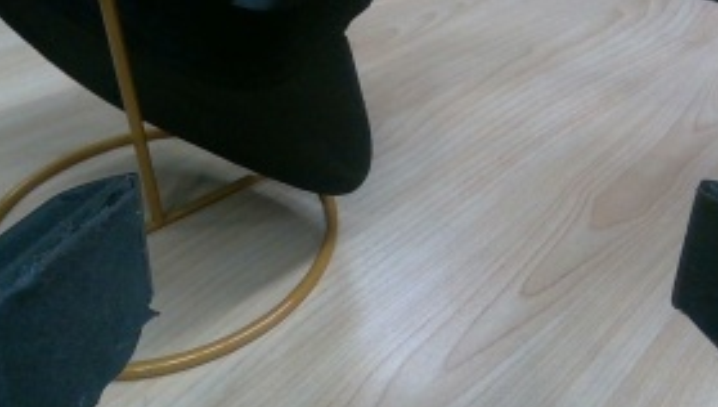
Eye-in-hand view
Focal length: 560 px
<question>Is point (243, 354) more distant from the camera than 50 centimetres?</question>
<answer>No</answer>
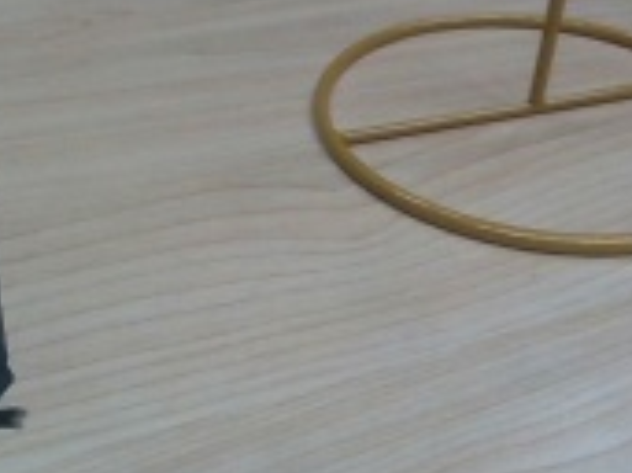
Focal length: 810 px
<question>Is point (345, 12) more distant from the camera than 60 centimetres?</question>
<answer>No</answer>
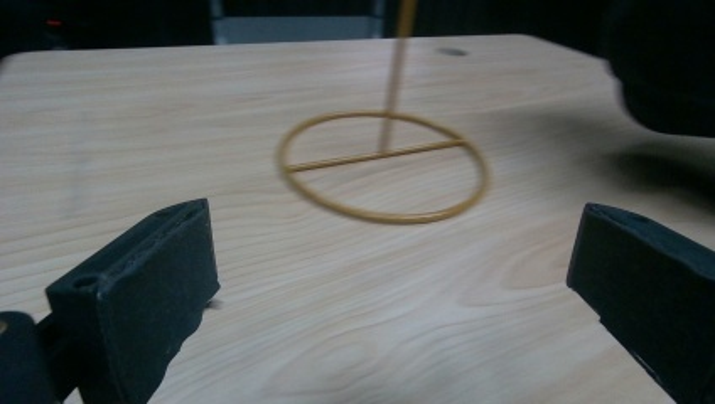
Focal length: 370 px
<question>Is point (705, 209) more distant from the camera than 40 centimetres?</question>
<answer>No</answer>
